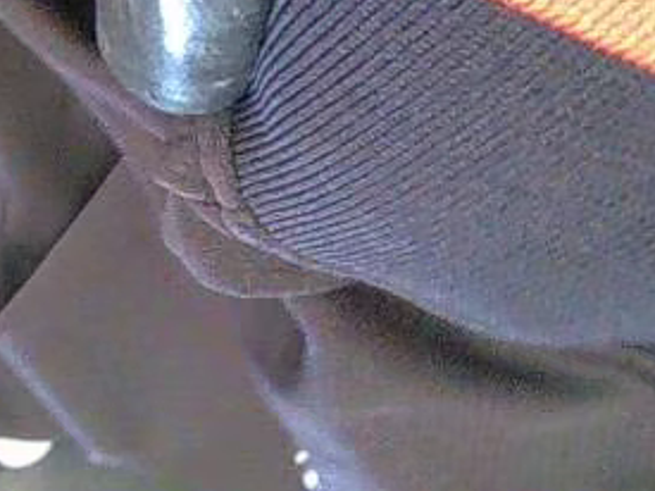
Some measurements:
Q1. How much farther off is the spot at pixel [13, 415] than the spot at pixel [229, 65]?
A: 3.7 inches B: 7.5 inches C: 15.4 inches
A1. B

Q2. distance camera the spot at pixel [208, 184]
A: 1.7 inches B: 14.2 inches C: 3.4 inches D: 6.9 inches
A2. C

Q3. How far off is the spot at pixel [522, 168] from whoever took this picture?
A: 2.8 inches B: 1.5 inches
A3. A

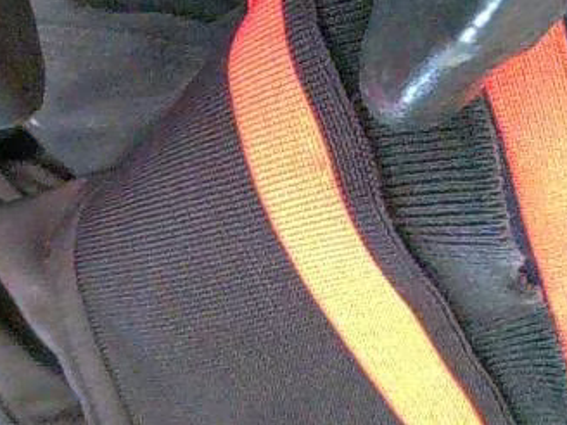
Q4. distance camera the spot at pixel [152, 139]
A: 5.3 inches B: 9.7 inches C: 17.9 inches
A4. A

Q5. How far off is the spot at pixel [305, 253] from whoever took this picture?
A: 4.8 inches B: 8.5 inches
A5. A

